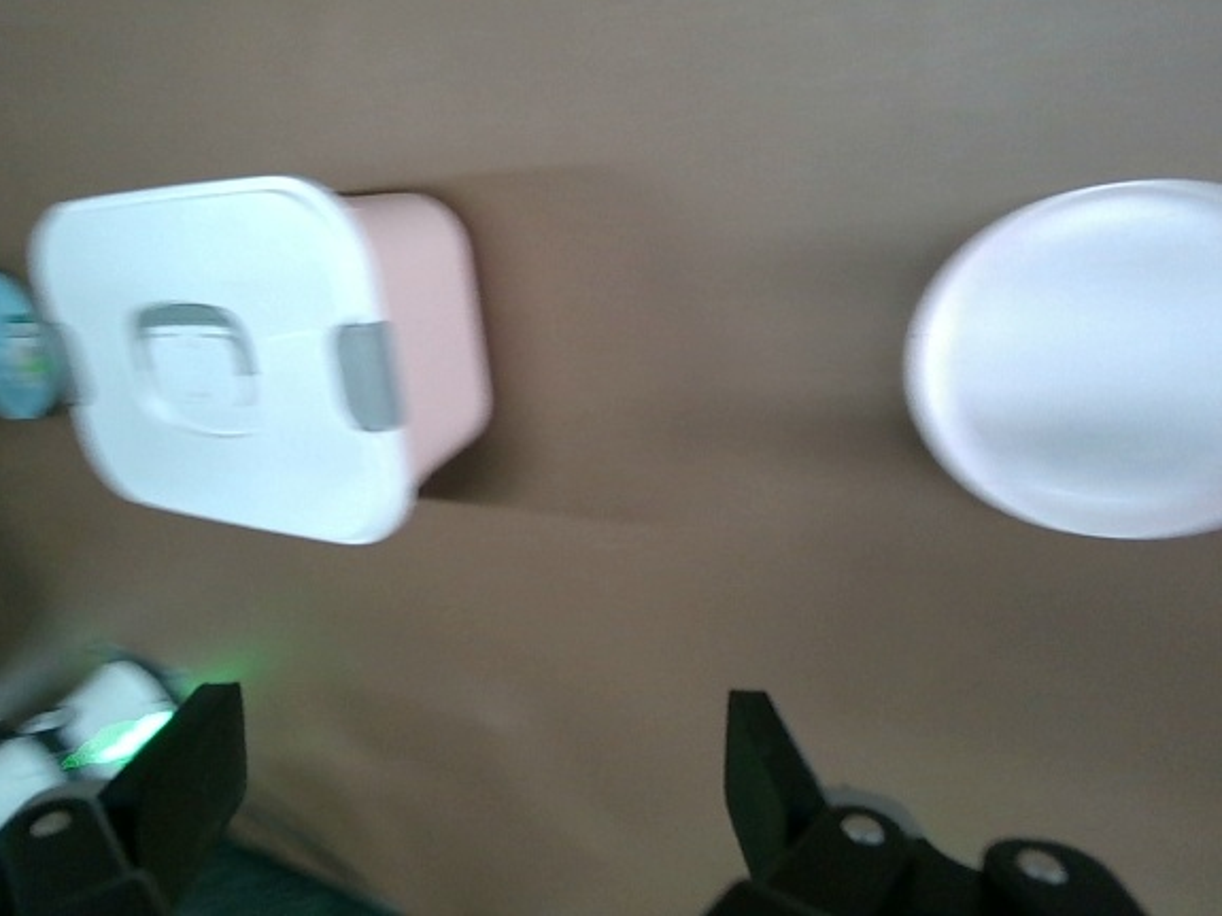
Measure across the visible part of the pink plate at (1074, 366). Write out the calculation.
Real span ≈ 18.0 cm
Edges: (1062, 194), (1062, 530)
Apparent span = 530 - 194 = 336 px
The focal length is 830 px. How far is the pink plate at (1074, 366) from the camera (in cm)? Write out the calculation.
Distance from the camera = focal length × real span / apparent span = 830 × 18.0 / 336 = 44.5 cm
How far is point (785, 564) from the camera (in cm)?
55.5
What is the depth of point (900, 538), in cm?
50.9
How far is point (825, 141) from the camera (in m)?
0.459
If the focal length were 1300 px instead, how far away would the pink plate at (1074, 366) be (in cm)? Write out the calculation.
Distance from the camera = focal length × real span / apparent span = 1300 × 18.0 / 336 = 69.6 cm
